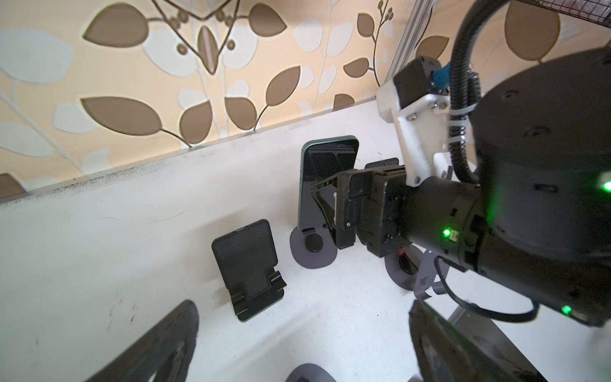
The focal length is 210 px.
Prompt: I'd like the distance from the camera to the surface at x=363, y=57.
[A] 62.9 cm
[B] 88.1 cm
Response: [A] 62.9 cm

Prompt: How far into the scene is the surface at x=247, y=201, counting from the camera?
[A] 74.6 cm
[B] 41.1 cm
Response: [B] 41.1 cm

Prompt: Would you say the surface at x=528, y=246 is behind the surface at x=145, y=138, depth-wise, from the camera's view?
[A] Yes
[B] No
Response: [B] No

